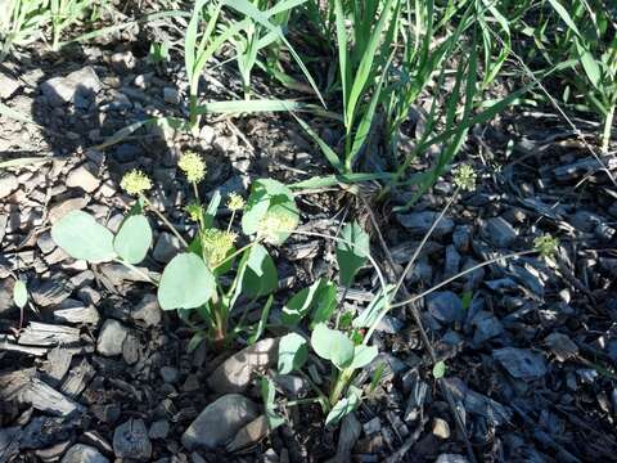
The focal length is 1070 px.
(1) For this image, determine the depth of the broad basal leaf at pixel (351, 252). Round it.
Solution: Roughly 76 cm
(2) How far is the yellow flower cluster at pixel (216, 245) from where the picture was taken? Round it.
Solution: Roughly 69 cm
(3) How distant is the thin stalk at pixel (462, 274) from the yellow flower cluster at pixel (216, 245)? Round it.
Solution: Roughly 17 cm
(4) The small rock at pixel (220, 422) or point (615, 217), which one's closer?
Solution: The small rock at pixel (220, 422)
